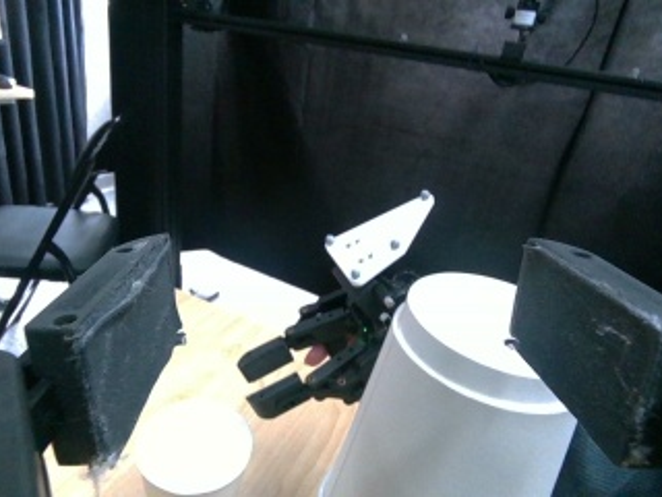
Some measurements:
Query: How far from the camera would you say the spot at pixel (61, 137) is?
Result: ~215.4 cm
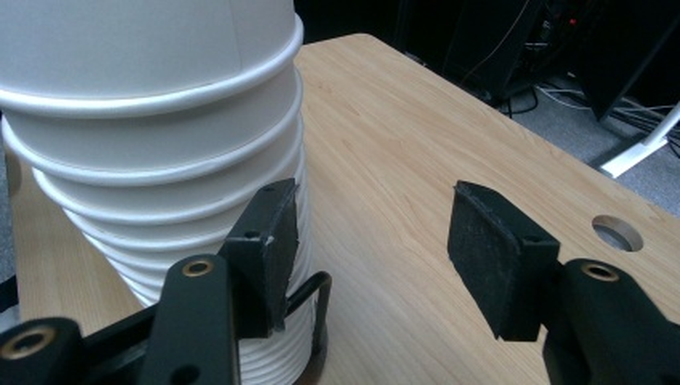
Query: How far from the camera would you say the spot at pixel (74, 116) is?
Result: ~7.6 cm
